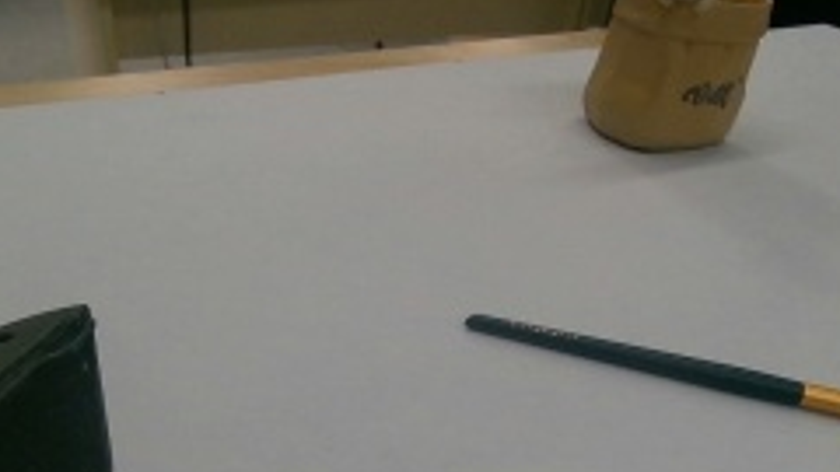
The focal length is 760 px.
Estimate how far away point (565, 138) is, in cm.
41.6
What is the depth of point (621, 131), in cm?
40.5
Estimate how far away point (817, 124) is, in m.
0.466
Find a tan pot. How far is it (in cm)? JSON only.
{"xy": [666, 82], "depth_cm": 38.5}
